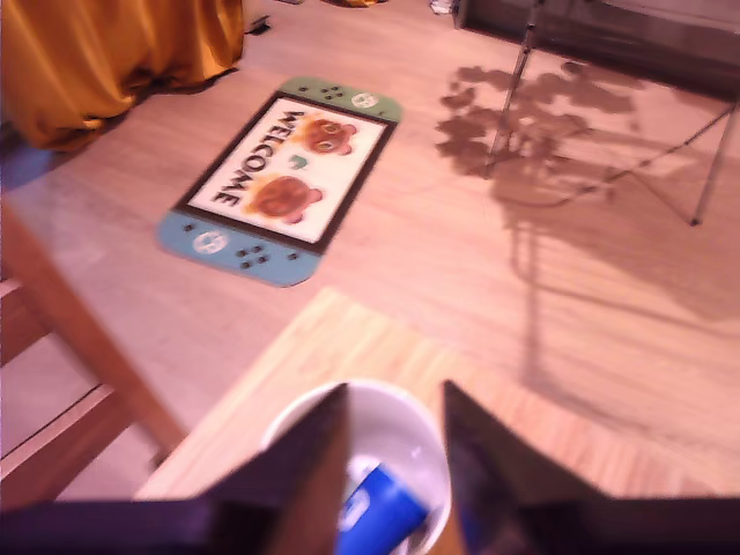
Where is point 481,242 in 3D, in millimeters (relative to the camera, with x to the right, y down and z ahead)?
(291, -108, 1403)

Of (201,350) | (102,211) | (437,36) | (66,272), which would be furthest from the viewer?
(437,36)

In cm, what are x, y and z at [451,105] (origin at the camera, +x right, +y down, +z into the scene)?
(26.7, -60.5, 179.1)

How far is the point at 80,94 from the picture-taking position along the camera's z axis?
1.462 metres

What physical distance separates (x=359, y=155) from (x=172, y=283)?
0.671m

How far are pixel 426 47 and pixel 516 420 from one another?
1979mm

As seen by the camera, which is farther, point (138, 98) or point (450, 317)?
point (138, 98)

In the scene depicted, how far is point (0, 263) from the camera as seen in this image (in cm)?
33.8

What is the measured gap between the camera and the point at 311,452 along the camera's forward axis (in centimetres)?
9.1

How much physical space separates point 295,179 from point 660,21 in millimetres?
1412

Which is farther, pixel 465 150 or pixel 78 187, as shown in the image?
pixel 465 150

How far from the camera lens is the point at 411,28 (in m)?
2.117

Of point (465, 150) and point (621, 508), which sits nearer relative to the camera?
point (621, 508)

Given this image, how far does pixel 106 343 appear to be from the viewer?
42.0 cm

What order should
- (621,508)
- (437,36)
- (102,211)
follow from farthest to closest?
1. (437,36)
2. (102,211)
3. (621,508)

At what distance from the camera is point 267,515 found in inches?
2.76

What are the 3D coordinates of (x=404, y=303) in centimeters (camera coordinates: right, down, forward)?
(7.4, 5.2, 126.0)

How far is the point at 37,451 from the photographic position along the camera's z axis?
39.8 centimetres

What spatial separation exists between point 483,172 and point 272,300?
76.5 cm

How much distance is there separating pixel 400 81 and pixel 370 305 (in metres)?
0.996

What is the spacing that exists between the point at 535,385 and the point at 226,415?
0.961 metres

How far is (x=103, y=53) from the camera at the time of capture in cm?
145.2

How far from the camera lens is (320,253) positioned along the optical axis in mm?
1337
